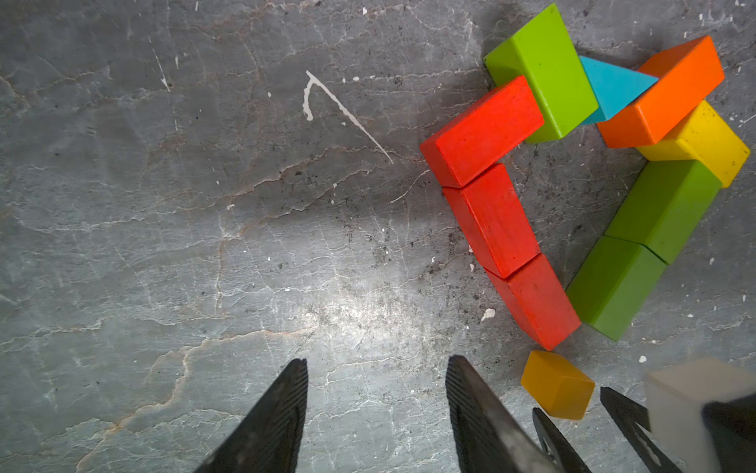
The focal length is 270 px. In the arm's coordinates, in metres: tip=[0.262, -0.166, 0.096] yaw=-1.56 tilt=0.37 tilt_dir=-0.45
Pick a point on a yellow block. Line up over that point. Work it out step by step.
Yellow block: at (555, 381)
Where the gripper would land: (355, 290)
Gap right in the picture: about 0.137 m
Gap up in the picture: about -0.062 m
Picture right, in the arm's axes = (cos(yaw), sin(yaw)) = (cos(-1.56), sin(-1.56)) = (0.011, -1.000)
Picture up, in the arm's axes = (-sin(yaw), cos(yaw)) = (1.000, 0.011)
Move = gap right * picture right + gap up * picture up = 0.137 * (0.011, -1.000) + (-0.062) * (1.000, 0.011) = (-0.060, -0.138) m
Goal = tip + move = (0.262, -0.166) + (-0.060, -0.138) = (0.202, -0.304) m
Length of the move = sqrt((-0.060)^2 + (-0.138)^2) = 0.150 m
Lined up before moving (within 0.02 m)? 0.150 >= 0.02, so no
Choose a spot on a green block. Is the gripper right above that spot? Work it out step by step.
Green block: at (536, 54)
Where the gripper would land: (355, 290)
Gap right in the picture: about 0.094 m
Gap up in the picture: about 0.129 m
Picture right, in the arm's axes = (cos(yaw), sin(yaw)) = (cos(-1.56), sin(-1.56)) = (0.011, -1.000)
Picture up, in the arm's axes = (-sin(yaw), cos(yaw)) = (1.000, 0.011)
Move = gap right * picture right + gap up * picture up = 0.094 * (0.011, -1.000) + 0.129 * (1.000, 0.011) = (0.130, -0.093) m
Goal = tip + move = (0.262, -0.166) + (0.130, -0.093) = (0.392, -0.259) m
Length of the move = sqrt(0.130^2 + (-0.093)^2) = 0.160 m
Lined up (within 0.02 m)? 0.160 >= 0.02, so no
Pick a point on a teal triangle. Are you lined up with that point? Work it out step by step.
Teal triangle: at (618, 84)
Where the gripper would land: (355, 290)
Gap right in the picture: about 0.148 m
Gap up in the picture: about 0.118 m
Picture right, in the arm's axes = (cos(yaw), sin(yaw)) = (cos(-1.56), sin(-1.56)) = (0.011, -1.000)
Picture up, in the arm's axes = (-sin(yaw), cos(yaw)) = (1.000, 0.011)
Move = gap right * picture right + gap up * picture up = 0.148 * (0.011, -1.000) + 0.118 * (1.000, 0.011) = (0.120, -0.147) m
Goal = tip + move = (0.262, -0.166) + (0.120, -0.147) = (0.382, -0.313) m
Length of the move = sqrt(0.120^2 + (-0.147)^2) = 0.190 m
Lined up (within 0.02 m)? 0.190 >= 0.02, so no
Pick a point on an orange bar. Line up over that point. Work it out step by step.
Orange bar: at (686, 67)
Where the gripper would land: (355, 290)
Gap right in the picture: about 0.194 m
Gap up in the picture: about 0.130 m
Picture right, in the arm's axes = (cos(yaw), sin(yaw)) = (cos(-1.56), sin(-1.56)) = (0.011, -1.000)
Picture up, in the arm's axes = (-sin(yaw), cos(yaw)) = (1.000, 0.011)
Move = gap right * picture right + gap up * picture up = 0.194 * (0.011, -1.000) + 0.130 * (1.000, 0.011) = (0.132, -0.193) m
Goal = tip + move = (0.262, -0.166) + (0.132, -0.193) = (0.394, -0.359) m
Length of the move = sqrt(0.132^2 + (-0.193)^2) = 0.234 m
Lined up before moving (within 0.02 m)? 0.234 >= 0.02, so no
